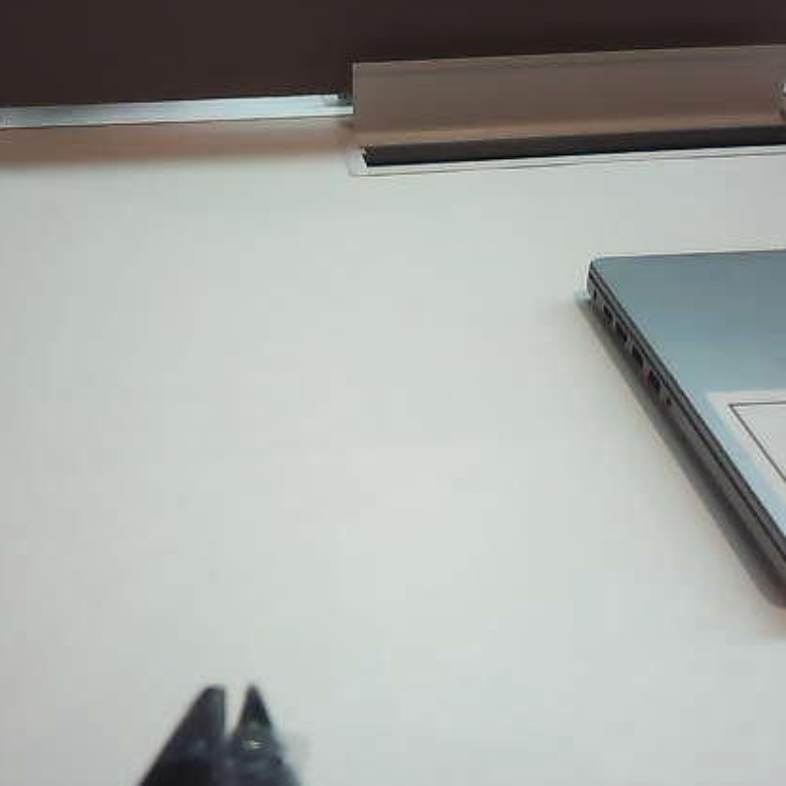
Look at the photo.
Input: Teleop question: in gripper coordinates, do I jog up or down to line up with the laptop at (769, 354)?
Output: Move the gripper down.
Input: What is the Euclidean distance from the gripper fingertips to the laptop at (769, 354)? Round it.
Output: The laptop at (769, 354) is 0.35m away.
